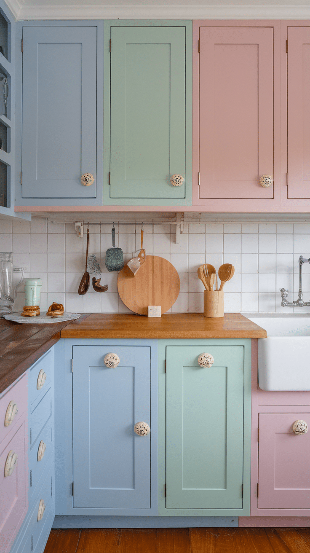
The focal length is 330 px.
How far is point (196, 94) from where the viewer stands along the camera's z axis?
1.63 metres

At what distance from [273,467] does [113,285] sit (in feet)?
3.97

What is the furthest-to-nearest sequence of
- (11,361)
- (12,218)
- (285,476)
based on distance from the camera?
(12,218) > (285,476) > (11,361)

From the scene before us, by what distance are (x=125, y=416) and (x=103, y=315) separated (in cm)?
60

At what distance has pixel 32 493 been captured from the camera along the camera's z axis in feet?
3.85

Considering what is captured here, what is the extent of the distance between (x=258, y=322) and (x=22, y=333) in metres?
1.24

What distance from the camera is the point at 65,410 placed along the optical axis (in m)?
1.47

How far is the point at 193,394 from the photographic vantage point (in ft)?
4.82

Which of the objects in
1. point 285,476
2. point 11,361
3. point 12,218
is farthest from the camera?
point 12,218

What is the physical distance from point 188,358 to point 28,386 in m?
0.66

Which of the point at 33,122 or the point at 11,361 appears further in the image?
the point at 33,122

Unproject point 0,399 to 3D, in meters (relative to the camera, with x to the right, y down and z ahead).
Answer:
(-0.42, 0.33, 0.90)

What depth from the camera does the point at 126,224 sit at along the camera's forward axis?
198 cm

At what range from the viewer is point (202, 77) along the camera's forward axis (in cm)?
163

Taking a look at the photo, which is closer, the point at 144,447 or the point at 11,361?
the point at 11,361

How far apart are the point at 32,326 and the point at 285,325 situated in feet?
4.43

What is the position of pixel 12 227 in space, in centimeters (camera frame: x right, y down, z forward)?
(-85, -29, 199)

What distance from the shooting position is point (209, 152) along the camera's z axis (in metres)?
1.64

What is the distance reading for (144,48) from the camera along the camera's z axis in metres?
1.62

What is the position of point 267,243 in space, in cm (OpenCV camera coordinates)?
(68, -20, 201)

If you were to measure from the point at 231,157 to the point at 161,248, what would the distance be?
64 centimetres

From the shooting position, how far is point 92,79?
1.62 m
